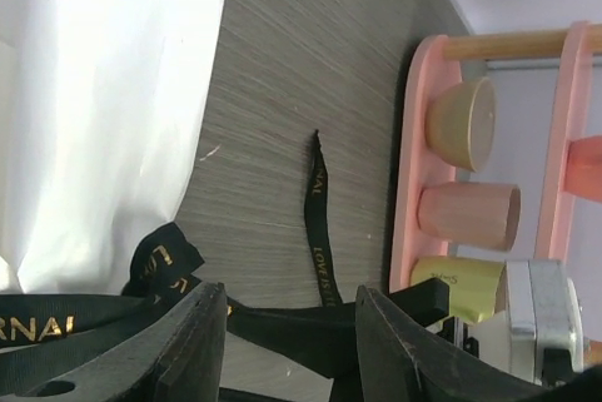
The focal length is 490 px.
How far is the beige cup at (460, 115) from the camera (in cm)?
57.9
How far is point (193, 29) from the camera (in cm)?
22.2
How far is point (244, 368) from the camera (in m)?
0.421
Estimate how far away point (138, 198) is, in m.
0.224
